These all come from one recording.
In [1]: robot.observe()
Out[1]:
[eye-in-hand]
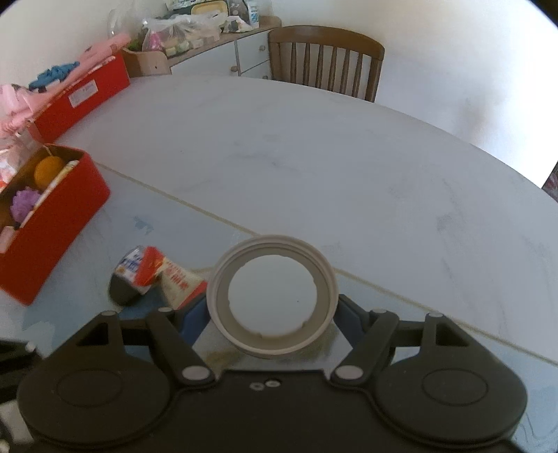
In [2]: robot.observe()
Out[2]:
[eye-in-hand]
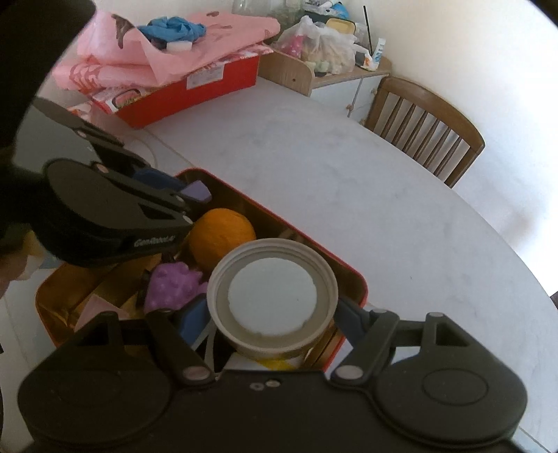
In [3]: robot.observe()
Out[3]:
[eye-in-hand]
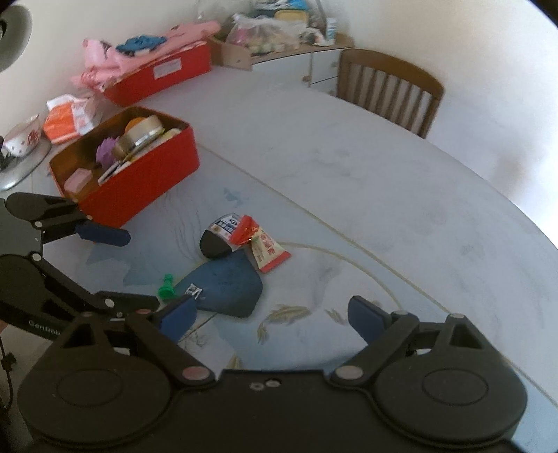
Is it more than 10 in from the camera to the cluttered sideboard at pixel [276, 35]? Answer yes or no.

Yes

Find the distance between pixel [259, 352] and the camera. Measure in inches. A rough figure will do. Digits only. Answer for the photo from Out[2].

4

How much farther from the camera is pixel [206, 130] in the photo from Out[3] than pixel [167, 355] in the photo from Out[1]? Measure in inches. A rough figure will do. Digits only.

13

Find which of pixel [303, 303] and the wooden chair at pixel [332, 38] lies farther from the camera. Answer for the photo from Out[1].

wooden chair at pixel [332, 38]

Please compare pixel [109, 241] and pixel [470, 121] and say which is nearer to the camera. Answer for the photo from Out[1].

pixel [109, 241]

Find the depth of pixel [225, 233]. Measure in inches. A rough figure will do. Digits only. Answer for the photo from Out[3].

10

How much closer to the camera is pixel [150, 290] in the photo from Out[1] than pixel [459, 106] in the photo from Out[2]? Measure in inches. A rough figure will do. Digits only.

20

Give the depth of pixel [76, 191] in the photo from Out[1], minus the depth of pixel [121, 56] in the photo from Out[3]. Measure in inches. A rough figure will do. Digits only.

-6

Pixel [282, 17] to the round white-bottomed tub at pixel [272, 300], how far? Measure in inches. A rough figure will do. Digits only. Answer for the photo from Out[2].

30

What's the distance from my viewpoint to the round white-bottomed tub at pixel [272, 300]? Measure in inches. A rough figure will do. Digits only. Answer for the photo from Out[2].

5

